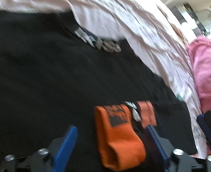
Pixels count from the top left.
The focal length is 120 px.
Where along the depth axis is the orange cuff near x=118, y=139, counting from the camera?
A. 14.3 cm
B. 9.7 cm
A
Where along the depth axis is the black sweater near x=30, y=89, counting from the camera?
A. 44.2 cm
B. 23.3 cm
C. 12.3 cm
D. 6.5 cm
C
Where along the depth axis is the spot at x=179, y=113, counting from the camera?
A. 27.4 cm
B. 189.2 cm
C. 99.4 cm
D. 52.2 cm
A
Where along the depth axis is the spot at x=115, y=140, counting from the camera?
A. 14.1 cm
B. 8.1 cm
A
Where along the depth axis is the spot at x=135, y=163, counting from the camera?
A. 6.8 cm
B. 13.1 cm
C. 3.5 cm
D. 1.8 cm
B
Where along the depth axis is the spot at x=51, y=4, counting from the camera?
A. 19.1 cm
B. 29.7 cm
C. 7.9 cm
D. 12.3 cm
A
